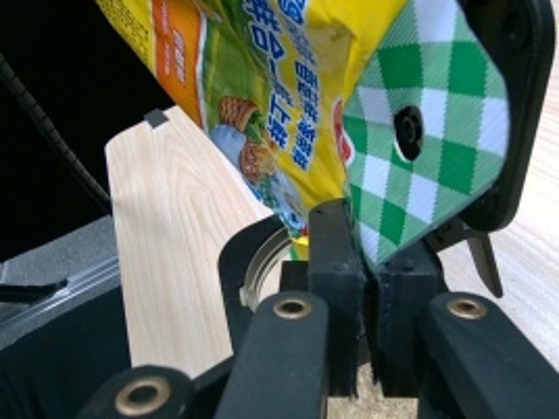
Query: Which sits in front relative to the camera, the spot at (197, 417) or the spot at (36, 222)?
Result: spot at (197, 417)
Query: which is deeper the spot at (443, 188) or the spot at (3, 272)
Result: spot at (3, 272)
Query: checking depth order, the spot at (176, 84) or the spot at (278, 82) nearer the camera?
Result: spot at (278, 82)
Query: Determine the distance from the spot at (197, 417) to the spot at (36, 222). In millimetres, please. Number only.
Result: 1514
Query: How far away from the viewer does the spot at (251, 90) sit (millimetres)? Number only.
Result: 144
